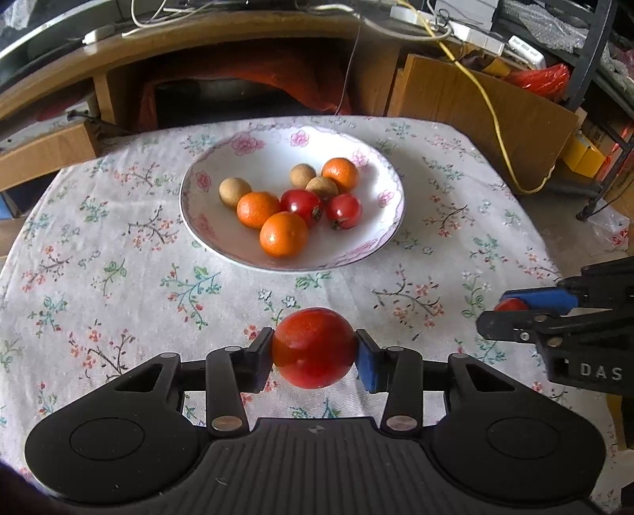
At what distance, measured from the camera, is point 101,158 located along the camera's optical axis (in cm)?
28.6

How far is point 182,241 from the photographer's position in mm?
224

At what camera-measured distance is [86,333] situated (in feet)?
0.54

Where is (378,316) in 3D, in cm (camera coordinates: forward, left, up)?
(20.5, -4.4, -3.4)

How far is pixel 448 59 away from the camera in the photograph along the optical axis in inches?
12.33

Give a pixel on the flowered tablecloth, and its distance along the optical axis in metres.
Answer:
(119,254), 0.209 metres

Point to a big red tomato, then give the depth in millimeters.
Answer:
(313, 348), 123 millimeters

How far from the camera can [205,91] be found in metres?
0.37

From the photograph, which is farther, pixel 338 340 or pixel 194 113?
pixel 194 113

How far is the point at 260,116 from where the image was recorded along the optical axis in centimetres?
38.8

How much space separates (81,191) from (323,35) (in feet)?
1.14

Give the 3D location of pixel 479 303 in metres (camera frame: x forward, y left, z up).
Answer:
(0.214, -0.133, -0.029)

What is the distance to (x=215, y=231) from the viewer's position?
21.3 cm

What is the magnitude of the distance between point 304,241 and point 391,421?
15.5 centimetres

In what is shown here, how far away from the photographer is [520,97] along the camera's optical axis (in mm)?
343

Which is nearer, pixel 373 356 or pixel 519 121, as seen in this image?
pixel 373 356

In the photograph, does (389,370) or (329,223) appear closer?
(389,370)

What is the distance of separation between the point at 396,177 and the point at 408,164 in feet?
0.28

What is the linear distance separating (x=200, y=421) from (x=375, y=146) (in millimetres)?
325

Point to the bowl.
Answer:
(390, 222)
